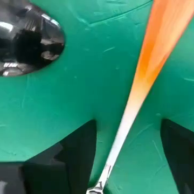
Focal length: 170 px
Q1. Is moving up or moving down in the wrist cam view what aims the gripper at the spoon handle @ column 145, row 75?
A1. up

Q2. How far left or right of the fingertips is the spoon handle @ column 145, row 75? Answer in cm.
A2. right: 0.8

